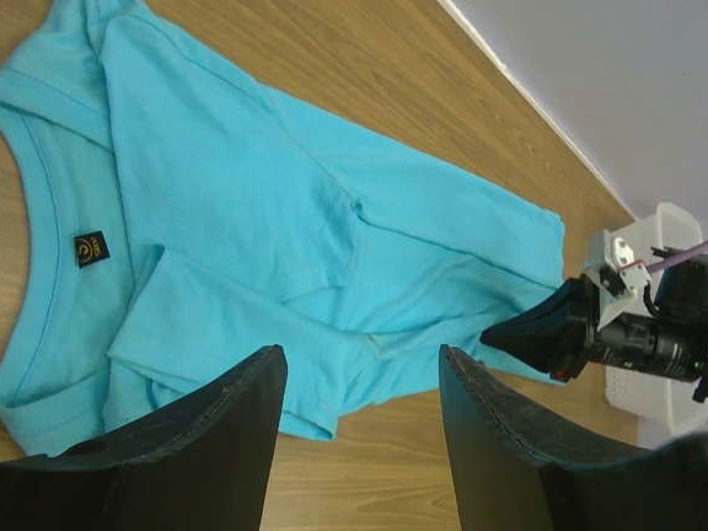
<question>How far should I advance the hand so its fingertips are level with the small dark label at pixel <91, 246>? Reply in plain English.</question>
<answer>The forward distance from the fingertips along the gripper's axis to the small dark label at pixel <91, 246> is 4.3 inches.</answer>
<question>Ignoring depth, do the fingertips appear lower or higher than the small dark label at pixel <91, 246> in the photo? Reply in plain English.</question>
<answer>In the photo, the fingertips appear lower than the small dark label at pixel <91, 246>.</answer>
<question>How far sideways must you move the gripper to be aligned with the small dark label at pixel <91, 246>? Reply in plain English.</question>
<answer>The off-center distance of the small dark label at pixel <91, 246> from the gripper centerline is 6.1 inches to the left.</answer>
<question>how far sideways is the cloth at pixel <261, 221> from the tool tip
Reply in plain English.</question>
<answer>Laterally, the cloth at pixel <261, 221> lies away from the gripper tips by 3.1 inches to the left.</answer>
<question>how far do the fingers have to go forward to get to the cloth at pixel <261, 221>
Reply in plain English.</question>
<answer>Along where the gripper points, the separation between its tips and the cloth at pixel <261, 221> is 7.0 inches.</answer>
